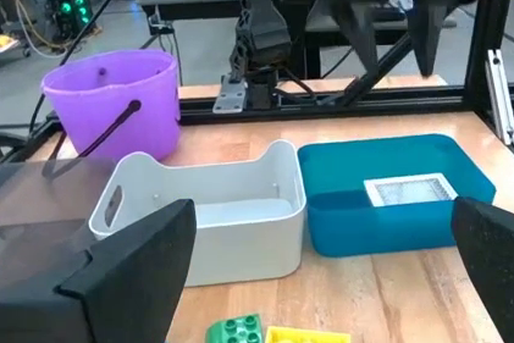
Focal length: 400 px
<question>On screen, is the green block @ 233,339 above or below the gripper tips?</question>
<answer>below</answer>
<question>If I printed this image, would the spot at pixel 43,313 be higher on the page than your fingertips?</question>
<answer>no</answer>
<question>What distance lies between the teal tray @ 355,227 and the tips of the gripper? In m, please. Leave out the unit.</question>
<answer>0.288</answer>
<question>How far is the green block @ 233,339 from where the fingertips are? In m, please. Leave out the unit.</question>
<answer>0.249</answer>
